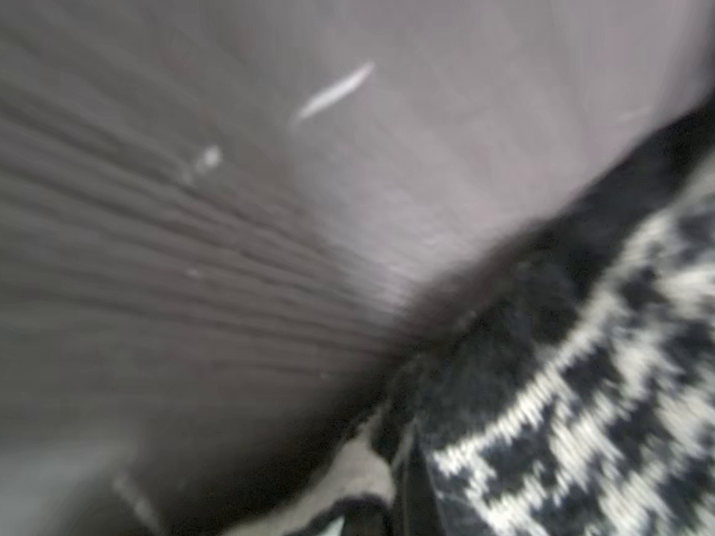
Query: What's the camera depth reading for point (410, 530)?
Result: Approx. 0.070 m
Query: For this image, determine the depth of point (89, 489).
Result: Approx. 0.077 m
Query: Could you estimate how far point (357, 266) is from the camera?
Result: Approx. 0.077 m
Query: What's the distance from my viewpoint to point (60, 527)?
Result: Approx. 0.080 m
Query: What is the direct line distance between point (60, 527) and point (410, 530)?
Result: Approx. 0.063 m
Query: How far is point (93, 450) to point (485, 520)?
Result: Approx. 0.112 m
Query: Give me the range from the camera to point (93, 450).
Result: Approx. 0.072 m
